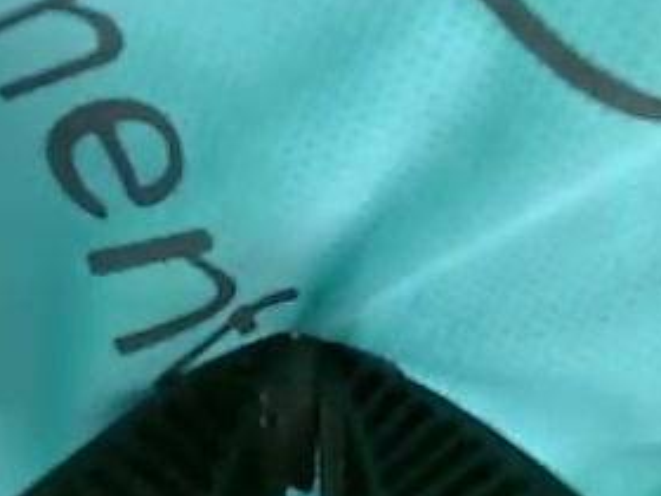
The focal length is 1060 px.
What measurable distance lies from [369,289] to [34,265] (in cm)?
3.8

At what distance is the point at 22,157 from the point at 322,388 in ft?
0.136

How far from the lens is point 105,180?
115 millimetres

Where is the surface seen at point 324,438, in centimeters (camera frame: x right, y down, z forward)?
(-0.1, 2.1, 11.9)

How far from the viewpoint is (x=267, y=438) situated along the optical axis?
0.120m

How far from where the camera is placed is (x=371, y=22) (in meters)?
0.107

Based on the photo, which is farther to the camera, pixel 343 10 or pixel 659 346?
pixel 659 346

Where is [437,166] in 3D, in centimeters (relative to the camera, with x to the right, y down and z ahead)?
(1.2, -0.9, 11.7)

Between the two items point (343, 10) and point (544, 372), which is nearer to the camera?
point (343, 10)

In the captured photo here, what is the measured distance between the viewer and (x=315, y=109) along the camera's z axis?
0.112 metres

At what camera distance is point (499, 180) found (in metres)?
0.119

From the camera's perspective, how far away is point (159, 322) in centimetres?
12.6

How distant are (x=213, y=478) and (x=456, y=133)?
44mm

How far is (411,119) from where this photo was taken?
11.3 cm

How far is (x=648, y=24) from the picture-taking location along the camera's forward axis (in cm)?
11.0

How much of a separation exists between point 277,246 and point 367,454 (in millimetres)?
26

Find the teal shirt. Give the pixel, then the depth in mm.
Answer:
[397,60], 109 mm
